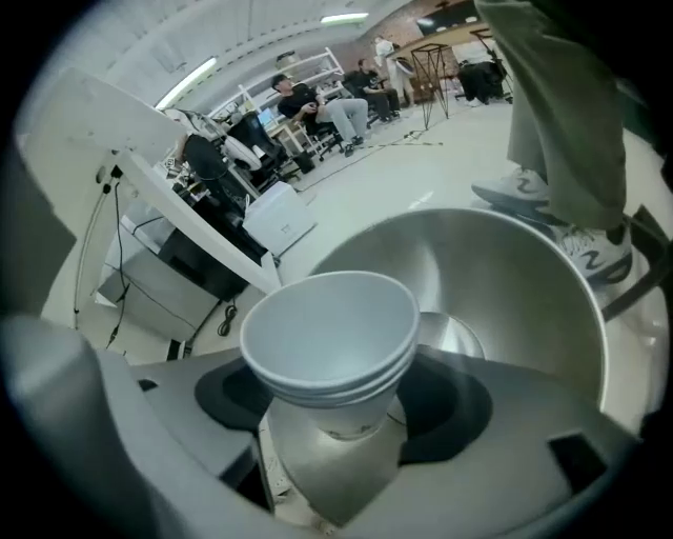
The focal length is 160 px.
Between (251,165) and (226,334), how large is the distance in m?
1.502

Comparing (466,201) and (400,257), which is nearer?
(400,257)

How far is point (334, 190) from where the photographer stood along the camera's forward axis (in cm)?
105.5

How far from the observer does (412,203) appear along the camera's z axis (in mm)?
586

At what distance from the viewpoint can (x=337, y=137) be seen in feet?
5.986

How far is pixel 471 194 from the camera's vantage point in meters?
0.458

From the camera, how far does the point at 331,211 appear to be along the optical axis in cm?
87.9

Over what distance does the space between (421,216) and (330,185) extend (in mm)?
1172

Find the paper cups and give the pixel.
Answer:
[330,338]

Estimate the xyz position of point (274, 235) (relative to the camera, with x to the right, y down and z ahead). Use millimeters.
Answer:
(-311, -165, 774)

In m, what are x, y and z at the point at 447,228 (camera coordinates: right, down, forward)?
(0.112, -0.038, 0.137)

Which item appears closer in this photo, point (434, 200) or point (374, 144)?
point (434, 200)

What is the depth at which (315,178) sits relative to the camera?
1.521m

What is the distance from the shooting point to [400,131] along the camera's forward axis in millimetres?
1373

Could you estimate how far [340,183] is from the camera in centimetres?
108.7

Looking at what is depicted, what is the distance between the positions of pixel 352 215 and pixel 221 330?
905 mm

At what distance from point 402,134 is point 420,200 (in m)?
1.322

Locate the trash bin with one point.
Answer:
[526,283]
